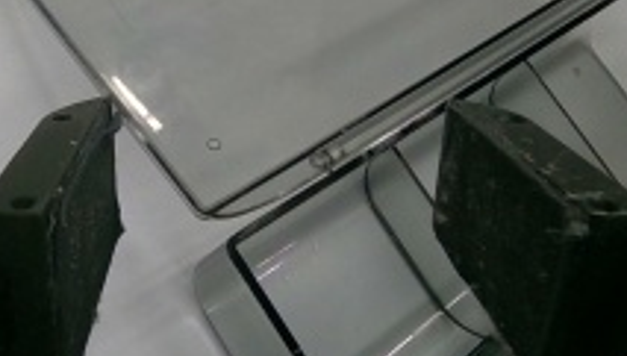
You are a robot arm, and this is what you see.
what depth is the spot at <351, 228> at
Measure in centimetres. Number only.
19.0
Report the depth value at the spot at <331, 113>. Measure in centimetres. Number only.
20.0
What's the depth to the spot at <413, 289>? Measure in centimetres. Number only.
19.2
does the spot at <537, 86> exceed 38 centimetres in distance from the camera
No.
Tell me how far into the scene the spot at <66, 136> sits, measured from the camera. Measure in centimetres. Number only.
8.6
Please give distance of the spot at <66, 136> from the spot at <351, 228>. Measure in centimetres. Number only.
11.5
